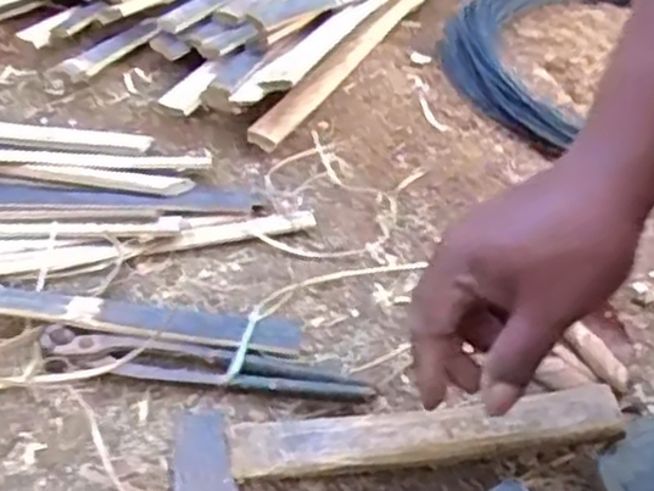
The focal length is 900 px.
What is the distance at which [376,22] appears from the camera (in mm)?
905

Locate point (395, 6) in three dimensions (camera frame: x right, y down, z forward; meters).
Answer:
(0.068, -0.241, 0.940)

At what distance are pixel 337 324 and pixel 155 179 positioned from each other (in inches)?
7.42

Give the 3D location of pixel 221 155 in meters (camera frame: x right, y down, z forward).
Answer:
(-0.091, -0.076, 0.768)

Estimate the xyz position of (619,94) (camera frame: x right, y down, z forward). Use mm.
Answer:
(131, -67, 423)

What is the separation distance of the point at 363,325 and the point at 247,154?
0.211 metres

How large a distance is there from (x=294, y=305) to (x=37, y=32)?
1.337ft

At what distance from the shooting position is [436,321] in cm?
44.6

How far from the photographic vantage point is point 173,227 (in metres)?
0.667

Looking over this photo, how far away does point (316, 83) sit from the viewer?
80.2 centimetres

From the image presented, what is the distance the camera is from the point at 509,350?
43.4 centimetres

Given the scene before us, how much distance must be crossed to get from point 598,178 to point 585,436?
0.649 feet

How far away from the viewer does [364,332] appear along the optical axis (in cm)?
63.3

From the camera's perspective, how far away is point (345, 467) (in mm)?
534

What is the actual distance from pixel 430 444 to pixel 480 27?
51.1 centimetres

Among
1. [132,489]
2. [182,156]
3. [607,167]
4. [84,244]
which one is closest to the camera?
[607,167]

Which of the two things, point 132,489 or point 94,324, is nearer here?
point 132,489

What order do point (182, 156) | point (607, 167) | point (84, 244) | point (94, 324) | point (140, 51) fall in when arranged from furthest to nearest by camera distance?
point (140, 51)
point (182, 156)
point (84, 244)
point (94, 324)
point (607, 167)

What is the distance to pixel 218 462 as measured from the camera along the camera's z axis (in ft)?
1.705

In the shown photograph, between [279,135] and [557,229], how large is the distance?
0.381 metres

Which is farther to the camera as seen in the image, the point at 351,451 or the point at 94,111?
the point at 94,111

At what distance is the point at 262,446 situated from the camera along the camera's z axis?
53.0 cm

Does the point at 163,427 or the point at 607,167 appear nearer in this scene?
the point at 607,167
